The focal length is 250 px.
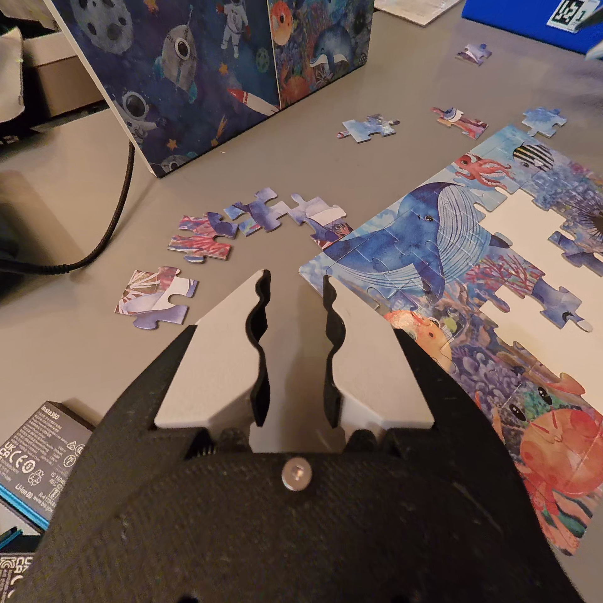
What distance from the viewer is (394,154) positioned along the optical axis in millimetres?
251

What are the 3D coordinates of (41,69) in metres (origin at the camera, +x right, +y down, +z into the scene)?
(-0.287, -0.257, 0.280)

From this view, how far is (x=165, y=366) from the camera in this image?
7.8cm

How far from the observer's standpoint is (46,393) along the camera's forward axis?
0.148 metres

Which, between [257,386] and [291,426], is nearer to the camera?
[257,386]

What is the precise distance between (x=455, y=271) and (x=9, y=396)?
0.996 feet

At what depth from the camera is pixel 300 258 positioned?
0.197 m

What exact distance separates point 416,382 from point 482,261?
0.178 meters

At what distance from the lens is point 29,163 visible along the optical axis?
221mm

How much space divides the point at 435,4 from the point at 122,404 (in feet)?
2.114

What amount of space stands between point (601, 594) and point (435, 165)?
303 mm

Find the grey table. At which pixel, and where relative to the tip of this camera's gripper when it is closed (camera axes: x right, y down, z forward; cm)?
[81,352], offset (-13.8, 4.6, 0.6)

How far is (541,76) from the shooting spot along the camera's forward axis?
12.85 inches

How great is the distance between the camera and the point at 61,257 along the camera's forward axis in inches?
7.31

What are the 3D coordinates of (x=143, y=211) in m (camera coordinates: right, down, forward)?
(-0.129, -0.074, 0.207)

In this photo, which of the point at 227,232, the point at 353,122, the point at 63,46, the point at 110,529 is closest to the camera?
the point at 110,529

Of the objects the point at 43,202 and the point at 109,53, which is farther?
the point at 43,202

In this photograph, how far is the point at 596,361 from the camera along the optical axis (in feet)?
0.565
